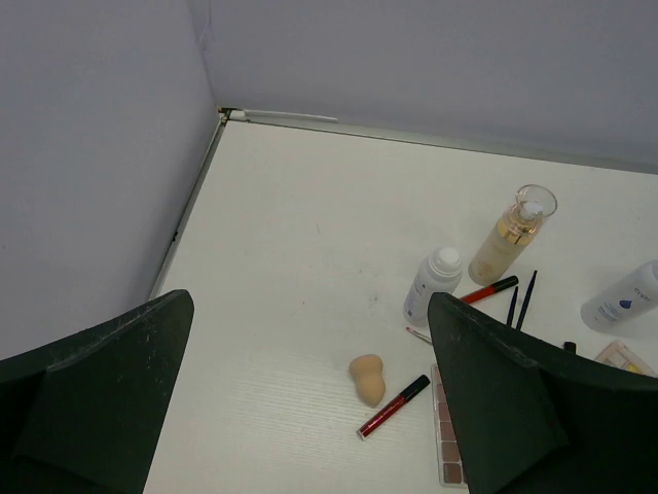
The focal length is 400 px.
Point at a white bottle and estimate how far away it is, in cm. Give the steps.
Position in the image: (631, 295)
Opposite edges: (615, 283), (636, 315)
Span in pixels = √((636 - 615)² + (315 - 283)²) = 38 px
Actual span ≈ 4.2 cm
Distance from the camera = focal length · actual span / span in pixels = 400 · 4.2 / 38 = 44.2 cm
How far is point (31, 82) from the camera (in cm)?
33.8
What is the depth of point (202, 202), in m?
0.616
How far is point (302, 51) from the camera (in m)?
0.600
